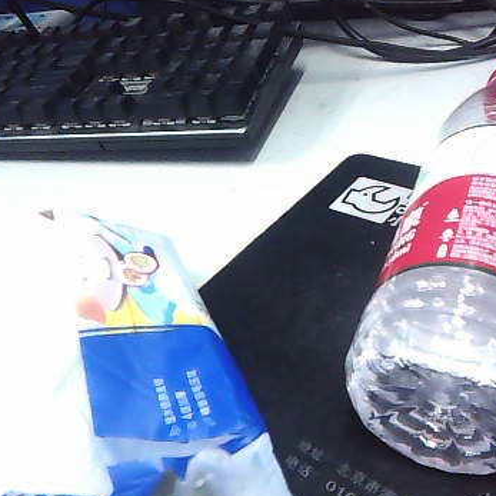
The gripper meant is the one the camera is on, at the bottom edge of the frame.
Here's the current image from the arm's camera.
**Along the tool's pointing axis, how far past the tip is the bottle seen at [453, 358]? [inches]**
3.0 inches.

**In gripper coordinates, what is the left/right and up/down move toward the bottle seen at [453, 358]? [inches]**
It's 2.6 inches right and 1.8 inches down in the gripper's frame.

